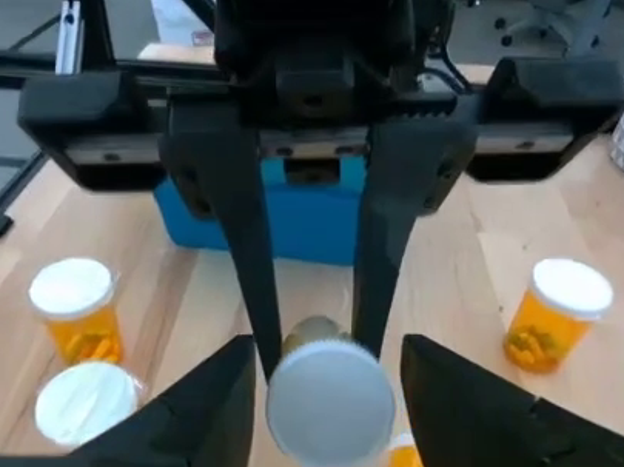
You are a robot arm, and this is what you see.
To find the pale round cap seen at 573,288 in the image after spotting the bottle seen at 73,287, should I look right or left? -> right
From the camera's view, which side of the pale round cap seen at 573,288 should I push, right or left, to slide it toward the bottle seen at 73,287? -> right
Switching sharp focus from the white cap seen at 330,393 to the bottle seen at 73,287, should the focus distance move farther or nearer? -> farther
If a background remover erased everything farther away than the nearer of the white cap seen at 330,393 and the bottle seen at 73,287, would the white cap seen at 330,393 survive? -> yes
